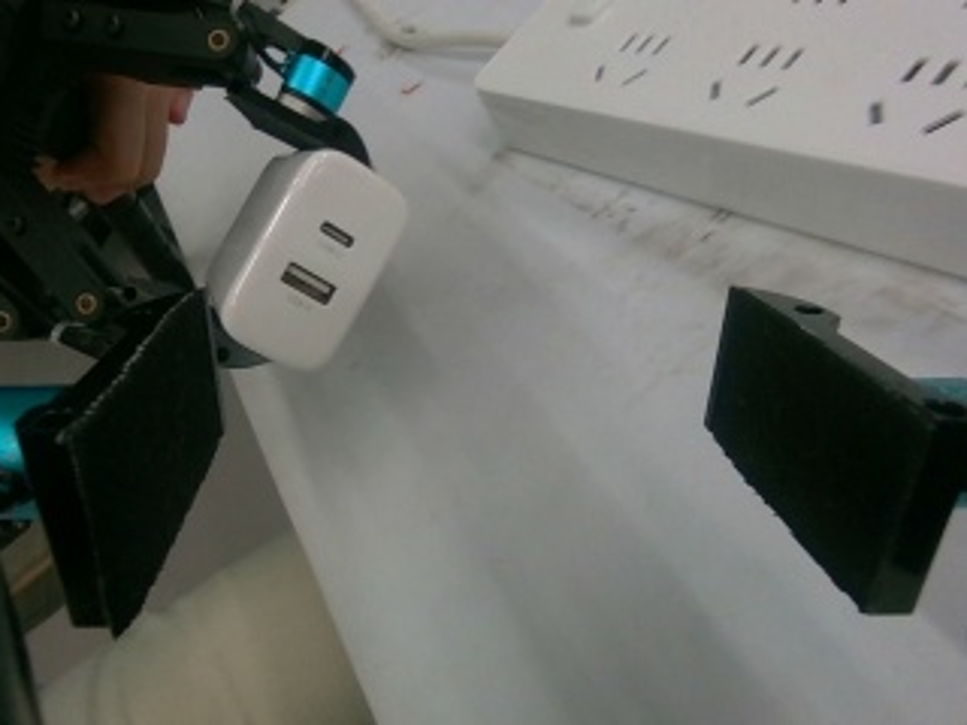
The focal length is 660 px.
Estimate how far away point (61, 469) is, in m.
0.068
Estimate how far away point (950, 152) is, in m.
0.137
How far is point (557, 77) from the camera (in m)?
0.220
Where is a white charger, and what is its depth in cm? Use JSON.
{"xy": [318, 225], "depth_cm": 14.3}
